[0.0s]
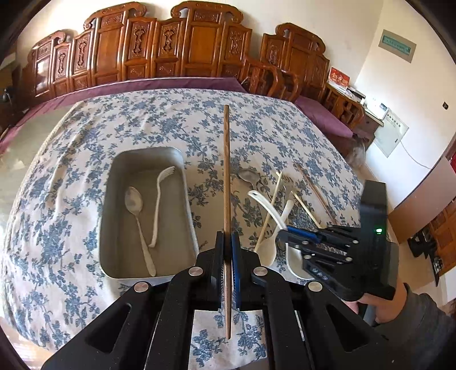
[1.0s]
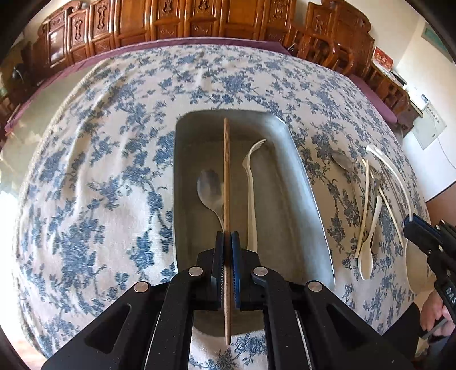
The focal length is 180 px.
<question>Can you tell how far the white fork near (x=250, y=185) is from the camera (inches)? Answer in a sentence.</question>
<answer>Looking through the camera, the white fork near (x=250, y=185) is about 7.5 inches away.</answer>
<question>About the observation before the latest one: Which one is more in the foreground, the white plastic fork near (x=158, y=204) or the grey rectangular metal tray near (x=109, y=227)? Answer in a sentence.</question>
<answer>Checking the white plastic fork near (x=158, y=204) against the grey rectangular metal tray near (x=109, y=227), the one with less depth is the grey rectangular metal tray.</answer>
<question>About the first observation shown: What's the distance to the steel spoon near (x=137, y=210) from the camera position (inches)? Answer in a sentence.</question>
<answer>Seen from the camera, the steel spoon near (x=137, y=210) lies at a depth of 9.7 inches.</answer>
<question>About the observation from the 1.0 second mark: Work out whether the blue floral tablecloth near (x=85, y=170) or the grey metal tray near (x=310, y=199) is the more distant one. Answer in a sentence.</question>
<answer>For the blue floral tablecloth near (x=85, y=170) versus the grey metal tray near (x=310, y=199), the deeper object is the blue floral tablecloth.</answer>
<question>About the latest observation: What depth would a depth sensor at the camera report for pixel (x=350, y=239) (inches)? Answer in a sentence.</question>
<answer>The distance from the camera to pixel (x=350, y=239) is 7.4 inches.</answer>
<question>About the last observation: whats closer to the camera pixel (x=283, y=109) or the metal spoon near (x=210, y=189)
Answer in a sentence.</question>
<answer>Comparing pixel (x=283, y=109) with the metal spoon near (x=210, y=189), the nearer to the camera is the metal spoon near (x=210, y=189).</answer>
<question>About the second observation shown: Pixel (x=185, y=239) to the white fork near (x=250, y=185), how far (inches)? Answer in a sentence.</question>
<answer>The direct distance between pixel (x=185, y=239) and the white fork near (x=250, y=185) works out to 3.6 inches.</answer>
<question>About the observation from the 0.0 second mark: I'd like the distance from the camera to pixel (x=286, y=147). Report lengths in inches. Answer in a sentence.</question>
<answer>The distance between the camera and pixel (x=286, y=147) comes out to 18.2 inches.</answer>
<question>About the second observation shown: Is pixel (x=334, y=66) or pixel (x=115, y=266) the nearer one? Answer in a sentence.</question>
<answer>Between pixel (x=334, y=66) and pixel (x=115, y=266), the lens is nearest to pixel (x=115, y=266).</answer>
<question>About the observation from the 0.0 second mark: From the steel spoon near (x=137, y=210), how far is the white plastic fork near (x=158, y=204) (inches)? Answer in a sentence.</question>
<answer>As the crow flies, the steel spoon near (x=137, y=210) to the white plastic fork near (x=158, y=204) is 1.4 inches.</answer>
